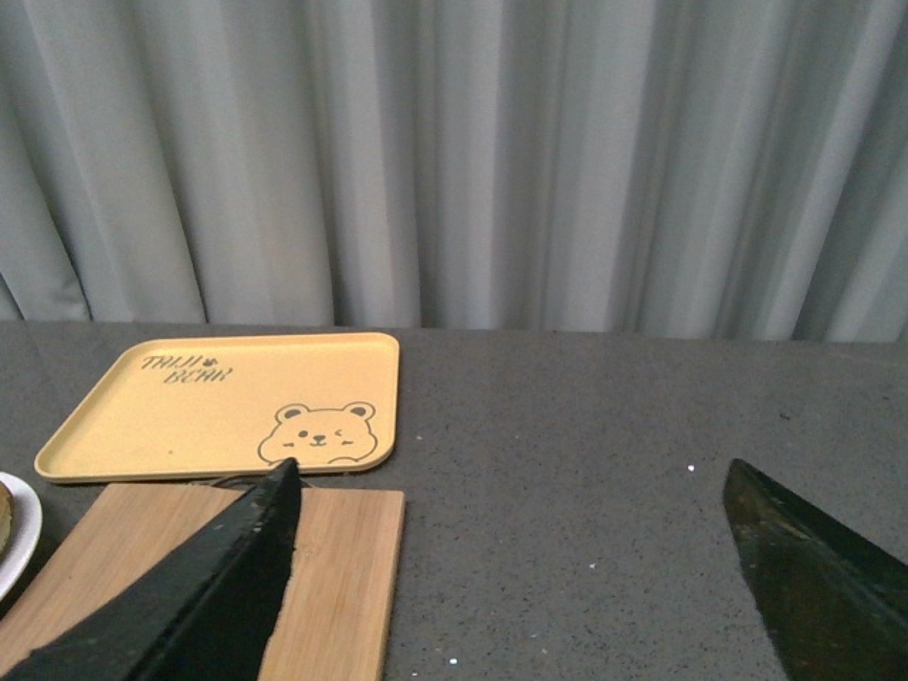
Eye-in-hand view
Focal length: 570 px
**Question:** Does the plate at <26, 524> appear on the right-hand side relative to the gripper?
**Answer:** nope

**Question:** In the approach direction, what's the distance between the fingertips and the plate at <26, 524>? In meters, please. No need to be exact. Leave out the unit.
**Answer:** 0.21

